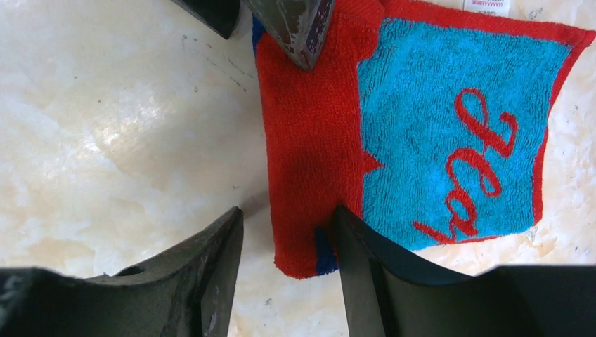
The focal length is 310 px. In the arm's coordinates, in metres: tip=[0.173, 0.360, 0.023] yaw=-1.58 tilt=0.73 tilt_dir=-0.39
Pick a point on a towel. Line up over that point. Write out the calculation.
Towel: pixel (406, 130)
Where the gripper would land: (290, 212)
Offset right in the picture ≈ 0.059 m
Offset up in the picture ≈ 0.041 m
Picture right, in the arm's axes = (cos(yaw), sin(yaw)) = (cos(-1.58), sin(-1.58)) = (-0.009, -1.000)
Picture up, in the arm's axes = (-sin(yaw), cos(yaw)) = (1.000, -0.009)
Move = offset right × picture right + offset up × picture up = 0.059 × (-0.009, -1.000) + 0.041 × (1.000, -0.009) = (0.040, -0.059) m
Target = tip + move = (0.173, 0.360) + (0.040, -0.059) = (0.213, 0.301) m
Length of the move = √(0.040² + (-0.059)²) = 0.071 m
Lined up already (within 0.02 m)? 0.071 ≥ 0.02, so no
